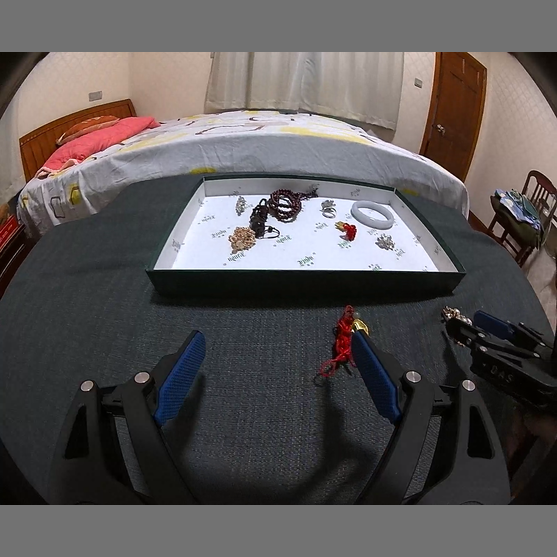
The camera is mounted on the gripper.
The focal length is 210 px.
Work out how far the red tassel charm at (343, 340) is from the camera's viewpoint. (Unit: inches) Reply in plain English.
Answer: The estimated depth of the red tassel charm at (343, 340) from the camera is 5.8 in.
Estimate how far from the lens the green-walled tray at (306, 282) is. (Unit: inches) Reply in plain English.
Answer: The distance from the camera to the green-walled tray at (306, 282) is 6.6 in.
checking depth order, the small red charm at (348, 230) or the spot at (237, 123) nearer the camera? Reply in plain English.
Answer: Depth-wise, of the small red charm at (348, 230) and the spot at (237, 123), the nearer is the small red charm at (348, 230).
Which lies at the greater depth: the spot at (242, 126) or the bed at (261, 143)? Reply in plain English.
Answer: Checking the spot at (242, 126) against the bed at (261, 143), the farther from the camera turns out to be the spot at (242, 126).
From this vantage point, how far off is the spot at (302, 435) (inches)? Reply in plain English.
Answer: The camera sees the spot at (302, 435) at a depth of 4.3 in.
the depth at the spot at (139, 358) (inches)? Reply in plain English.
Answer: The image puts the spot at (139, 358) at a depth of 5.3 in.
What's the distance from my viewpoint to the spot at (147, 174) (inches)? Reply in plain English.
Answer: The z-distance from the camera to the spot at (147, 174) is 18.4 in.
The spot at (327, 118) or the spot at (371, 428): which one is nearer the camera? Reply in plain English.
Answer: Between the spot at (371, 428) and the spot at (327, 118), the nearer to the camera turns out to be the spot at (371, 428).
